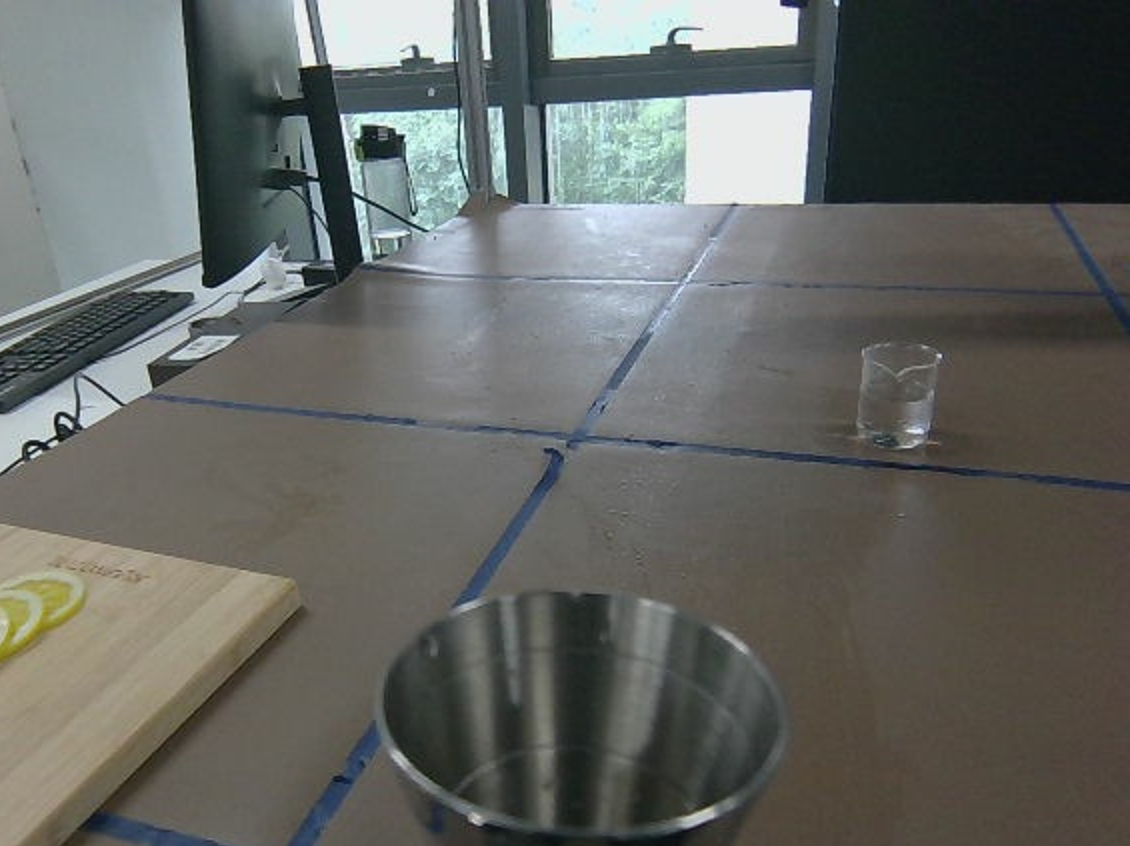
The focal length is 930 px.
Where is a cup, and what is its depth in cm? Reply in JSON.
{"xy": [901, 371], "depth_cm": 60.9}
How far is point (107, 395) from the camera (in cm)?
111.6
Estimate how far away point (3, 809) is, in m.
0.371
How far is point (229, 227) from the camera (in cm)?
101.6
